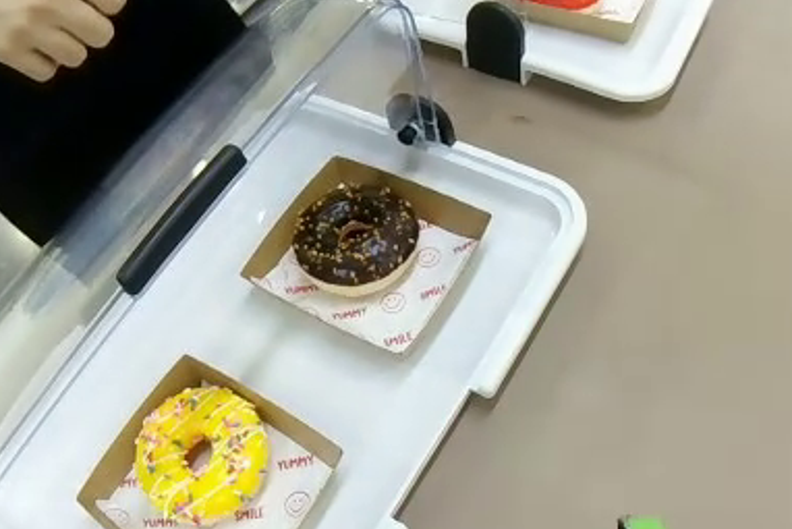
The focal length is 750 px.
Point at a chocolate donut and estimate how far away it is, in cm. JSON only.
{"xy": [357, 237], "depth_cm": 54.3}
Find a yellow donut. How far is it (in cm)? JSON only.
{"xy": [214, 415], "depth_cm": 48.5}
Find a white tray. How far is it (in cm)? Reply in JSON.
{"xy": [384, 405], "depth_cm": 50.6}
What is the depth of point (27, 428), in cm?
34.4
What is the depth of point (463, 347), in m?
0.518
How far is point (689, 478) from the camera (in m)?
0.456
